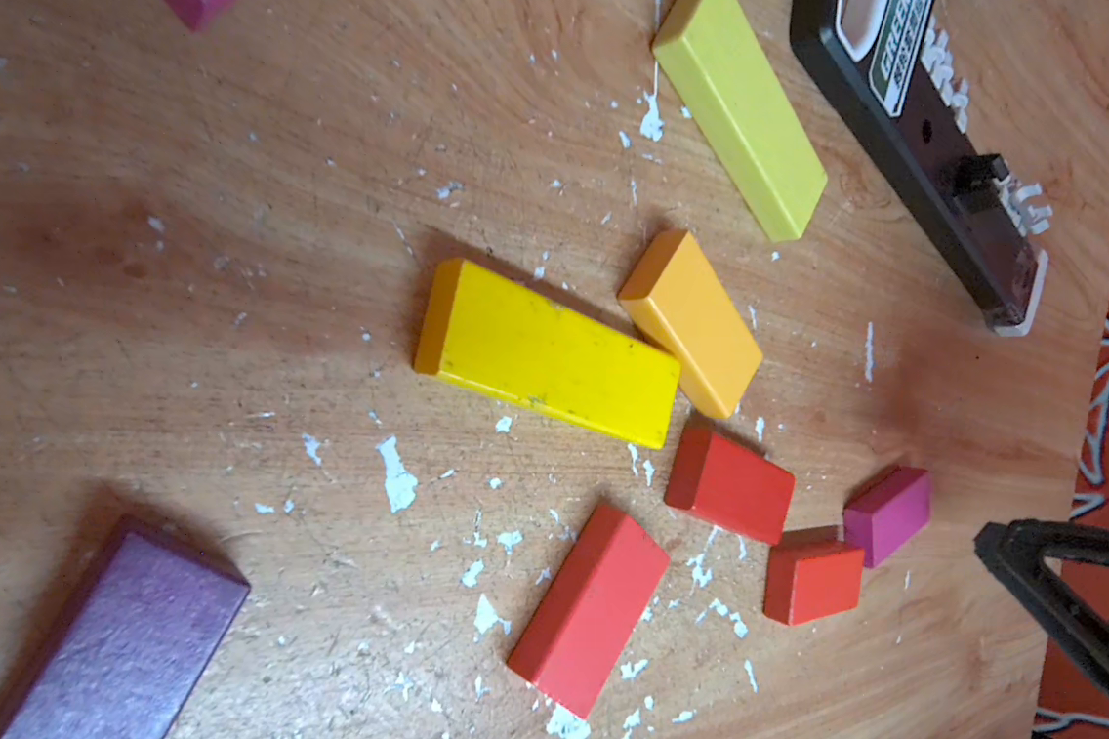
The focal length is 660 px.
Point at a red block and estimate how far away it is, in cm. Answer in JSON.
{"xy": [594, 604], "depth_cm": 21.3}
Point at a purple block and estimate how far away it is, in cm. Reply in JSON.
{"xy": [73, 731], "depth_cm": 13.1}
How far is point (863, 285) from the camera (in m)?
0.309
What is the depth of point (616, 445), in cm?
22.9
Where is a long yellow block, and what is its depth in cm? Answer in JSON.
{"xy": [503, 341], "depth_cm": 17.9}
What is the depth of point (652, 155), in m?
0.221
